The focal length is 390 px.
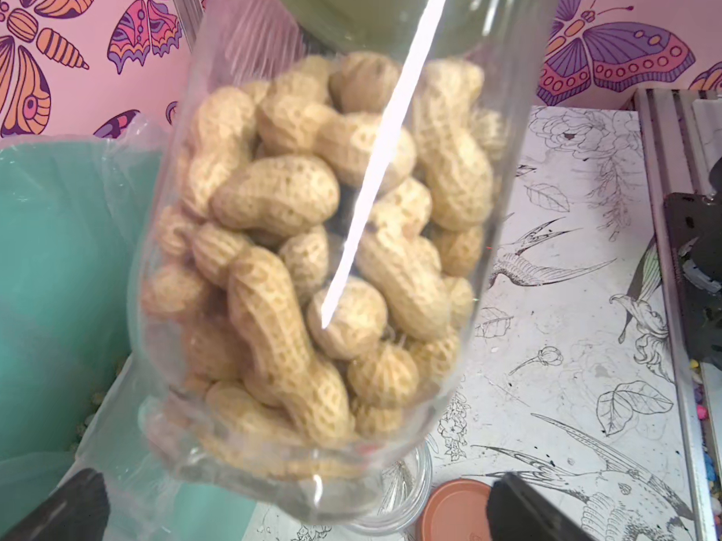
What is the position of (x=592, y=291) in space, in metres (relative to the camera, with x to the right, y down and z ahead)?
(0.236, 0.021, 0.453)

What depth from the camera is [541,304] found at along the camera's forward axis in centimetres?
44.6

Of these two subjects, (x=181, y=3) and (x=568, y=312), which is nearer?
(x=568, y=312)

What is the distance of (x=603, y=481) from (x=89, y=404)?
0.455m

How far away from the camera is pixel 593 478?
0.354m

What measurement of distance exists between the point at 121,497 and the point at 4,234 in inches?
9.16

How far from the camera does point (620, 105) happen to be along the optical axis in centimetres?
66.7

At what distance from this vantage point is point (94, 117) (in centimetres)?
53.8

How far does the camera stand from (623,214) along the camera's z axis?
0.510m

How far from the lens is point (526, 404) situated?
1.271ft

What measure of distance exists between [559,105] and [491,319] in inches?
16.08

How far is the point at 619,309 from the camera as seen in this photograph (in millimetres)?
441

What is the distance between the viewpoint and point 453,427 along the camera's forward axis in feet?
1.234

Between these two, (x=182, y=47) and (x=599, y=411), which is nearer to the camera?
(x=599, y=411)

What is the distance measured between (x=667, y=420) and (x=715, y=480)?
45 mm

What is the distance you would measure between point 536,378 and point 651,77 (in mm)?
493

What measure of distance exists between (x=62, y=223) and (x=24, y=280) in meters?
0.051

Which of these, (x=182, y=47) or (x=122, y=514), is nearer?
(x=122, y=514)

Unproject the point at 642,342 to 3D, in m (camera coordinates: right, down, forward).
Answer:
(0.263, 0.065, 0.421)

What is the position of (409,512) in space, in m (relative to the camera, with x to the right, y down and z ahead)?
(0.038, 0.191, 0.337)

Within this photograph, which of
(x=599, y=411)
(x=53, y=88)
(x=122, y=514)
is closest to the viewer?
(x=122, y=514)

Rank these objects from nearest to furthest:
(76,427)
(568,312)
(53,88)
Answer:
(76,427), (568,312), (53,88)

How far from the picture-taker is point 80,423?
12.85 inches
